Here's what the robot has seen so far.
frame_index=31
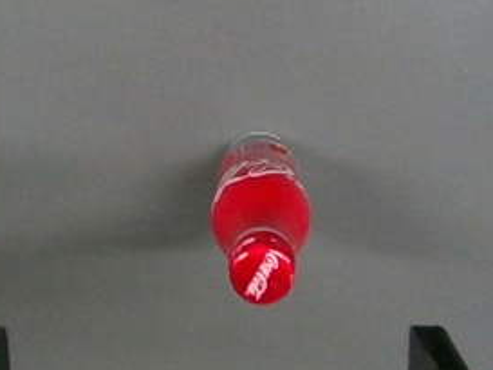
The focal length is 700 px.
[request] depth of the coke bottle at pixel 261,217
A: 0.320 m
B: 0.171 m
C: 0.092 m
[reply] A: 0.320 m
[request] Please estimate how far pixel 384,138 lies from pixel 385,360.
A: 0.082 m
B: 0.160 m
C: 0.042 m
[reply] B: 0.160 m
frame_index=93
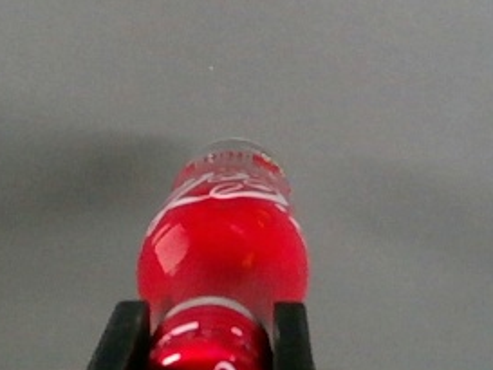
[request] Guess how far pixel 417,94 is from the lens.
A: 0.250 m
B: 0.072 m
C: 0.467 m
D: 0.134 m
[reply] C: 0.467 m
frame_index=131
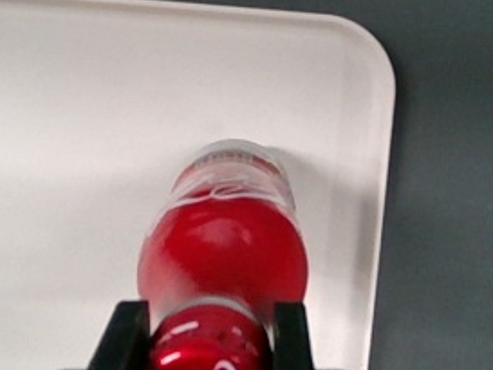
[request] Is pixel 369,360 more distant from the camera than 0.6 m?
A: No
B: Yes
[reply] A: No
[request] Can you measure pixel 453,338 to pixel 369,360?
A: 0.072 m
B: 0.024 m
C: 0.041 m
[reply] C: 0.041 m
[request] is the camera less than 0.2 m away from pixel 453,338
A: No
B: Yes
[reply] A: No
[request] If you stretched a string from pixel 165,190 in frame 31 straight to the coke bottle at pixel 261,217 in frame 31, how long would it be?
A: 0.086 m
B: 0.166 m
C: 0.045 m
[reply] B: 0.166 m
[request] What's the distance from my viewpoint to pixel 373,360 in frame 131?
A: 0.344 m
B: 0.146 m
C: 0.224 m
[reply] A: 0.344 m
